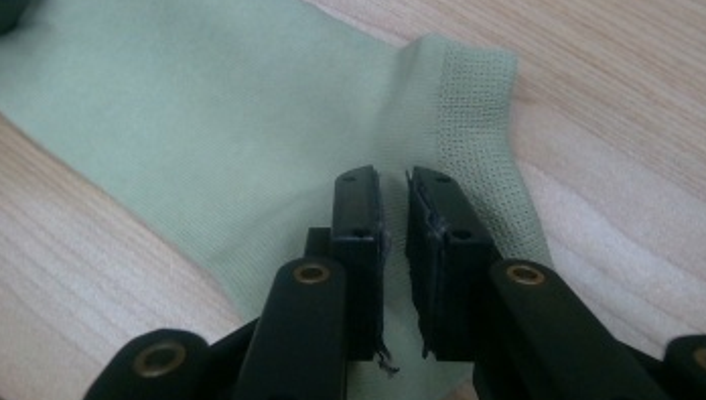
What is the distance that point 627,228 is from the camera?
115 mm

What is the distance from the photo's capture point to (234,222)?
95 millimetres

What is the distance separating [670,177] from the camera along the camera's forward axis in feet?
0.387

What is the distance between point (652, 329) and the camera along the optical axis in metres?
0.110

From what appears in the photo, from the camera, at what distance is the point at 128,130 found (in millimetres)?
98

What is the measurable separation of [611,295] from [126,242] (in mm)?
124

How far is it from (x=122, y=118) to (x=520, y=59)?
0.106 meters

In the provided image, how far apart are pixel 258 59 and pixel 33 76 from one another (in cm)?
5.4

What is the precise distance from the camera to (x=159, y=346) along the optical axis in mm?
61

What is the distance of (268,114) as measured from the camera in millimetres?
98

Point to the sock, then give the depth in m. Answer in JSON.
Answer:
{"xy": [201, 74], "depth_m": 0.100}

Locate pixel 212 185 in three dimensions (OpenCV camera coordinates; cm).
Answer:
(-3.1, -0.3, 9.6)

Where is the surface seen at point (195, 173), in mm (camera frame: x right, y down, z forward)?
(-35, -6, 97)

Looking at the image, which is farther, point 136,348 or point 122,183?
point 122,183

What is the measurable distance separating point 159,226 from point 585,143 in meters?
0.111

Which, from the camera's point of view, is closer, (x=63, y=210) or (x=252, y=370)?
(x=252, y=370)

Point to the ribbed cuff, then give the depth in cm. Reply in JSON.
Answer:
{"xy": [477, 96], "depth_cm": 9.7}

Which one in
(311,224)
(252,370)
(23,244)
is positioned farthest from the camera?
(23,244)

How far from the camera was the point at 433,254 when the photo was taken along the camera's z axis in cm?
7.7
